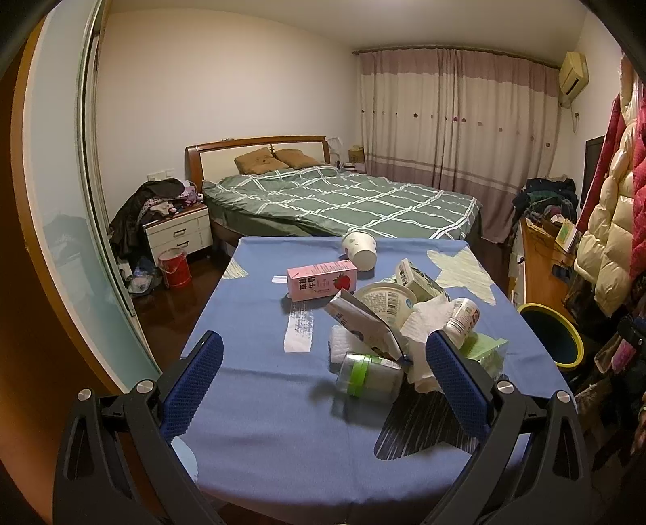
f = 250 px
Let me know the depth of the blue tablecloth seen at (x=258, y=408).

Looks like 0.26 m.

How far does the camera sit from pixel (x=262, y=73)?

2.15 m or so.

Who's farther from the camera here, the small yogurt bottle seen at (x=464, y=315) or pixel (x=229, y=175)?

Pixel (x=229, y=175) is farther.

